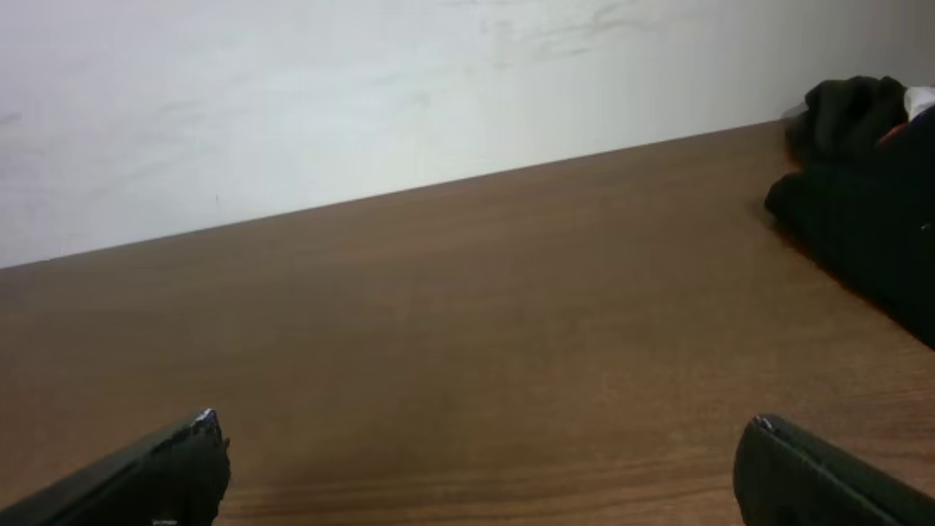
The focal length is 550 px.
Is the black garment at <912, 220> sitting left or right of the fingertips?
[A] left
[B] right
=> [B]
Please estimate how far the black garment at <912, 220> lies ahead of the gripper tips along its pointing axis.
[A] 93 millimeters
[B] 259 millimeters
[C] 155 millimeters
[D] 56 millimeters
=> [B]
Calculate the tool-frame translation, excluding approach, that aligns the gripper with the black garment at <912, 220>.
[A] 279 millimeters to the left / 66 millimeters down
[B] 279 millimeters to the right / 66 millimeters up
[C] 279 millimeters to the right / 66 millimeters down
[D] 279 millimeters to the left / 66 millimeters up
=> [C]
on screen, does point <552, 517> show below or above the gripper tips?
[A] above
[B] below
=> [B]
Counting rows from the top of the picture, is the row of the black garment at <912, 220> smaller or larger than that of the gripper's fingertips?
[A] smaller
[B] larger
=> [A]
